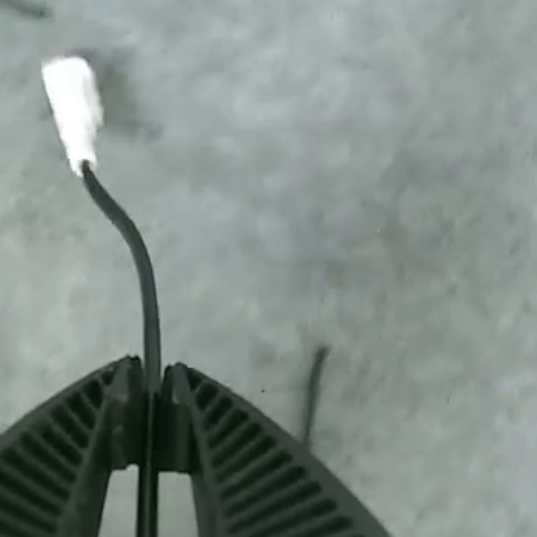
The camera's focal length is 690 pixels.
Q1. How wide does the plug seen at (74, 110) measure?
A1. 18 mm

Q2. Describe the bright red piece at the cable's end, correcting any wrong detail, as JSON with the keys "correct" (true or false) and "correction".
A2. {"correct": false, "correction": "The piece at the cable's end is white, not bright red."}

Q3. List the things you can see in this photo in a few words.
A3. Gripper fingers, dark cable, white connector, grey surface

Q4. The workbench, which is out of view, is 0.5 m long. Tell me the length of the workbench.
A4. The workbench is 0.5 m long.

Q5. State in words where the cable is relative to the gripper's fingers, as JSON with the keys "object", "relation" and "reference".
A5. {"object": "cable", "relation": "between", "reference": "gripper fingers"}

